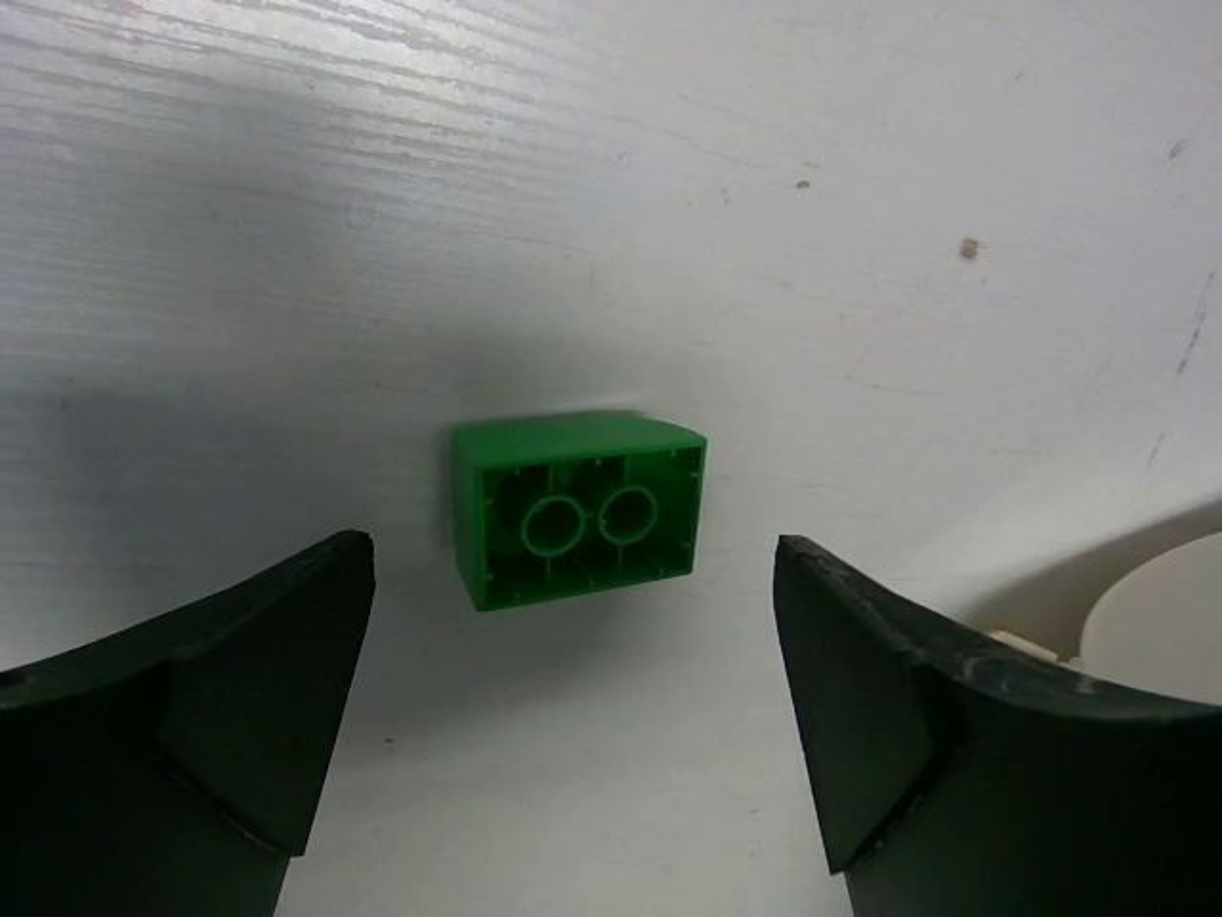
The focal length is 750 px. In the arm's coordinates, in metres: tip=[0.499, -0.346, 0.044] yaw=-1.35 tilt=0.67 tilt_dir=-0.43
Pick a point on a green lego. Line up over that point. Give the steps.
Green lego: at (575, 505)
Spot straight below the gripper: (569, 550)
Gap right in the image ≈ 0.001 m
Gap up in the image ≈ 0.009 m
Image right, in the arm's axes = (cos(yaw), sin(yaw)) = (cos(-1.35), sin(-1.35)) = (0.219, -0.976)
Image up, in the arm's axes = (-sin(yaw), cos(yaw)) = (0.976, 0.219)
Move = gap right · image right + gap up · image up = 0.001 · (0.219, -0.976) + 0.009 · (0.976, 0.219) = (0.009, 0.001) m
Target = tip + move = (0.499, -0.346) + (0.009, 0.001) = (0.508, -0.345) m
Distance to move = √(0.009² + 0.001²) = 0.009 m
Lined up already (within 0.02 m)? 0.009 < 0.02, so yes
